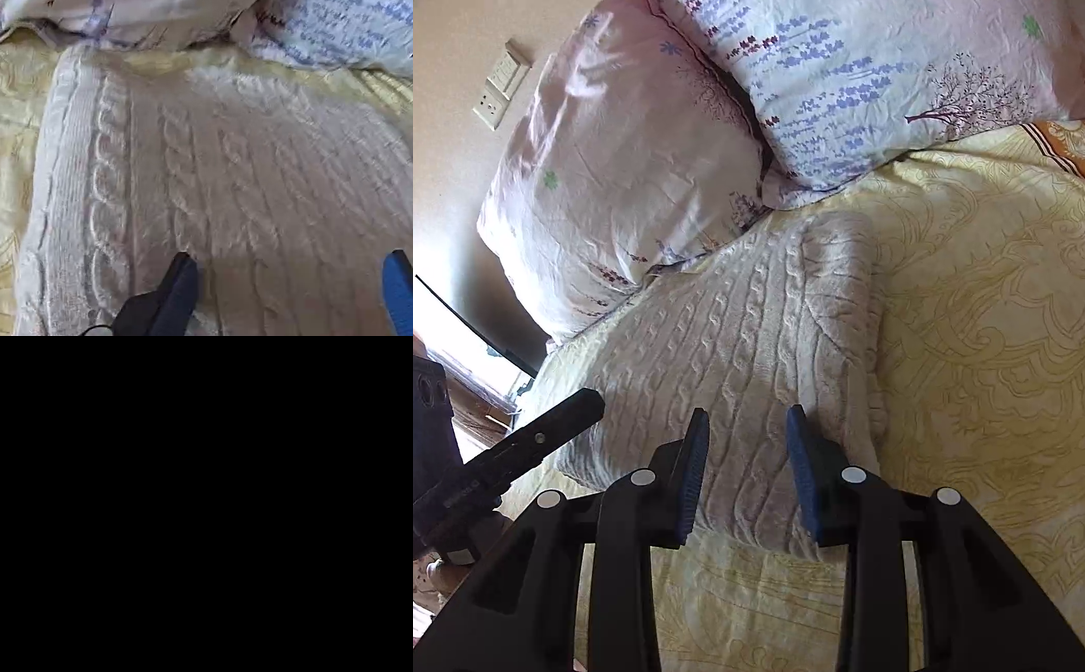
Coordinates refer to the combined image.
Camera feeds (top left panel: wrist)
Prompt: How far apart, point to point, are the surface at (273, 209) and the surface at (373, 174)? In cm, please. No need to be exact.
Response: 8 centimetres

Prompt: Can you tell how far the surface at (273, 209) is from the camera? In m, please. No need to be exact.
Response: 0.16 metres

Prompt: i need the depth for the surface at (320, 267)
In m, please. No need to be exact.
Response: 0.15 metres

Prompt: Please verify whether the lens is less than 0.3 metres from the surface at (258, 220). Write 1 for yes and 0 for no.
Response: 1

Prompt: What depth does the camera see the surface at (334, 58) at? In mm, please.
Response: 360 millimetres

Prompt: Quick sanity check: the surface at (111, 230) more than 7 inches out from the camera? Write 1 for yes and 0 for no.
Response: 0

